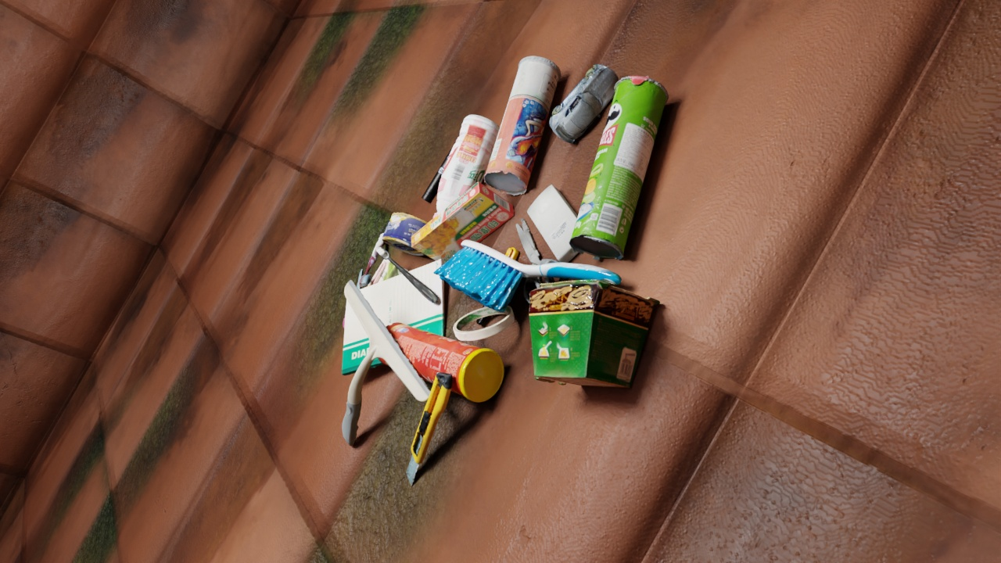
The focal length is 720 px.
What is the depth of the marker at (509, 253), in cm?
104.3
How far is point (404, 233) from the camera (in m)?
1.20
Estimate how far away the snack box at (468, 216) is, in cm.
112.3
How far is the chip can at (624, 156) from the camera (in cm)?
91.2
